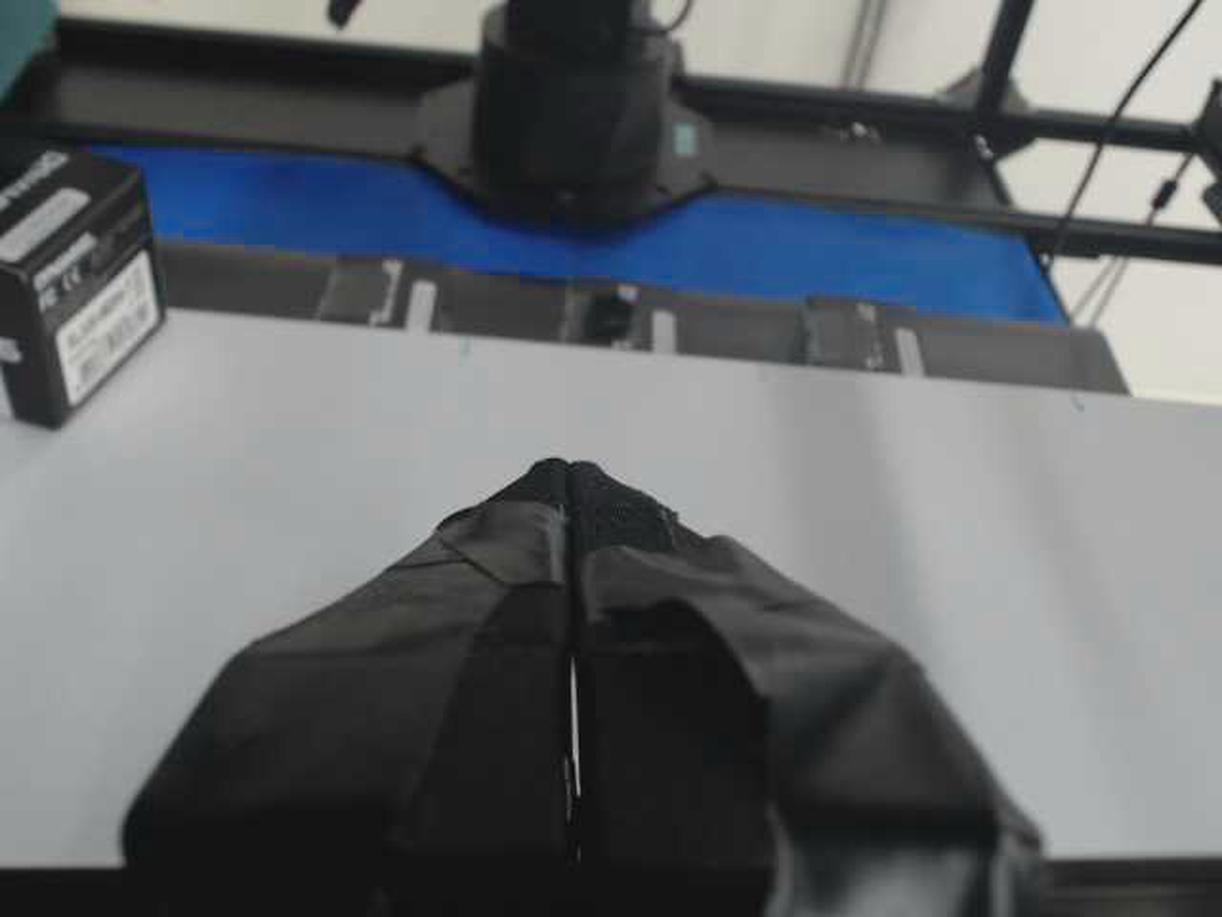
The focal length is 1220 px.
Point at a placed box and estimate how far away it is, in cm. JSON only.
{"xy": [79, 283], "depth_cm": 33.3}
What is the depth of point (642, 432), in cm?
37.1
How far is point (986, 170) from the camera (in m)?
0.861
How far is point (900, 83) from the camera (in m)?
1.547
